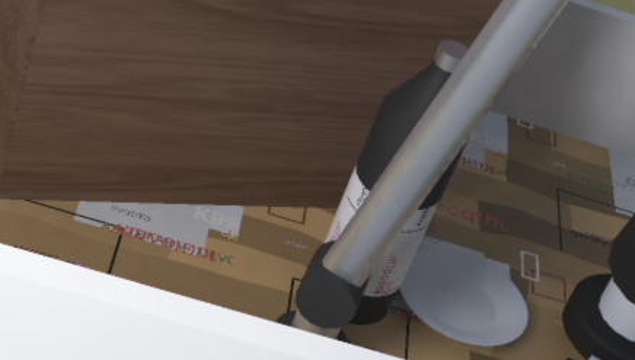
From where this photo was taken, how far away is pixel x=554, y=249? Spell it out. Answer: One hundred seventy-six centimetres.
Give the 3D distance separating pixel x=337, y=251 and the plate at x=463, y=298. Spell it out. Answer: Twenty-eight centimetres.
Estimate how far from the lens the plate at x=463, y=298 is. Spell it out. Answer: One hundred sixty-three centimetres.
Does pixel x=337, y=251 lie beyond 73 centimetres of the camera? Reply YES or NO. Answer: YES.
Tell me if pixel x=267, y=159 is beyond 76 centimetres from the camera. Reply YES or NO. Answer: YES.
